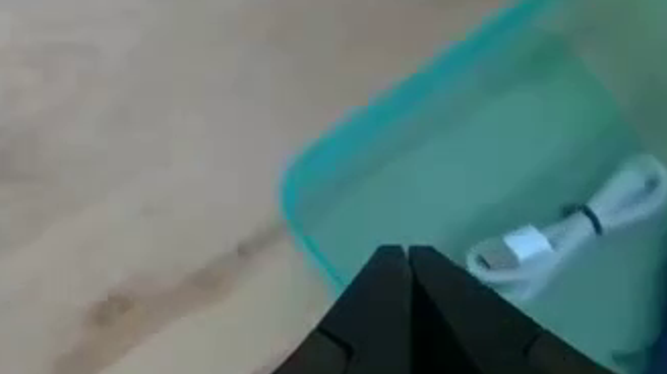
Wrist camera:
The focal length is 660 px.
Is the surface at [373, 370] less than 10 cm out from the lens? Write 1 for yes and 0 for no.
1

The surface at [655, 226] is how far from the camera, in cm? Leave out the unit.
31.4

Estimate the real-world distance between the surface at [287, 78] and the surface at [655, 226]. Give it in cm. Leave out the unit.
18.9

